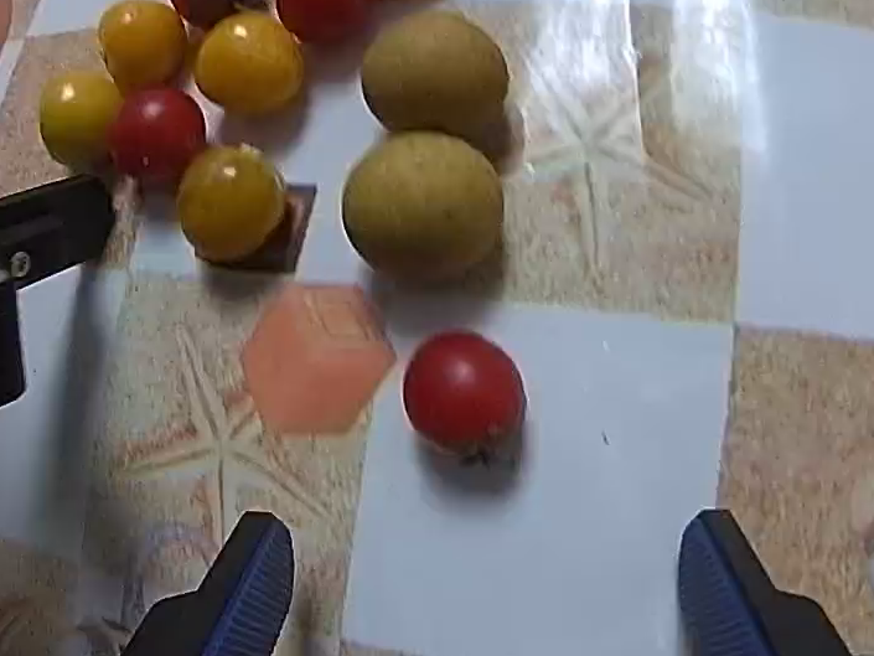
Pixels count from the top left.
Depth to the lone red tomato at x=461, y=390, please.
120 mm
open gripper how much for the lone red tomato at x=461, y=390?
21 mm
